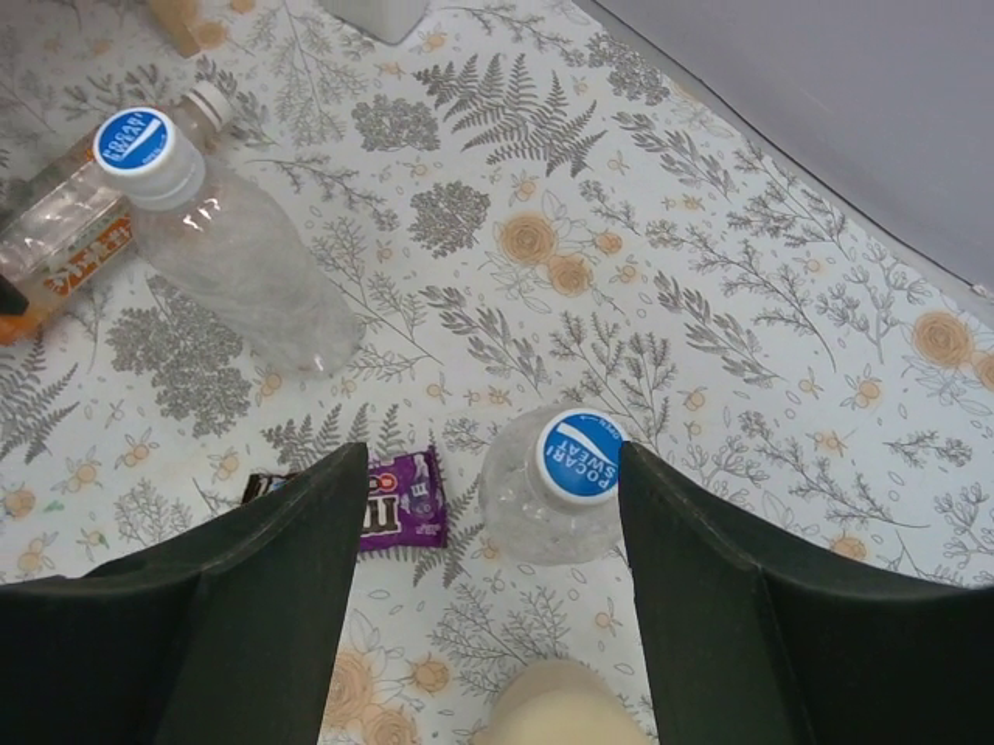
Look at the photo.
Input: Towing the purple candy packet near (x=406, y=508) and the bottle near (x=212, y=232) away from the lens together, is the purple candy packet near (x=406, y=508) the trailing one?
A. no
B. yes
Output: A
Input: Would choosing the blue cap near (x=581, y=441) be an error if the request was for whichever of the blue cap near (x=581, y=441) and the bottle near (x=212, y=232) is further right in the image?
A. no
B. yes
Output: A
Input: To stretch a string straight from the camera to one object, which needs the longer string, the bottle near (x=212, y=232) or the purple candy packet near (x=406, y=508)?
A. the purple candy packet
B. the bottle
Output: A
Input: If the image is covered over from the top downward, is the bottle near (x=212, y=232) hidden before the blue cap near (x=581, y=441)?
A. yes
B. no
Output: A
